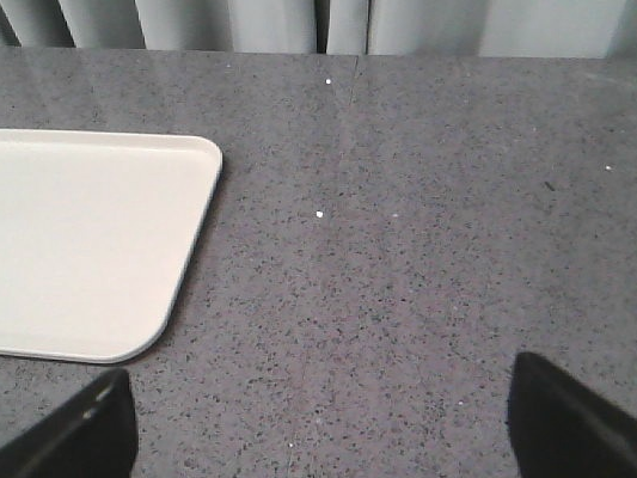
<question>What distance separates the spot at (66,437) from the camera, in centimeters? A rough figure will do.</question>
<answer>9 centimeters</answer>
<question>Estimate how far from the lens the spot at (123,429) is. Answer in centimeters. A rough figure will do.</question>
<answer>10 centimeters</answer>
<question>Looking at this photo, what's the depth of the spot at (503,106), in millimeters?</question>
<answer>535 millimeters</answer>
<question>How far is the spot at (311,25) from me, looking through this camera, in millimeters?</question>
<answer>610 millimeters</answer>
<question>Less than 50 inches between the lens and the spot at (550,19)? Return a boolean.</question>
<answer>True</answer>
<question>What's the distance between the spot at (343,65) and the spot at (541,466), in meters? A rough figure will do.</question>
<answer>0.54 meters</answer>
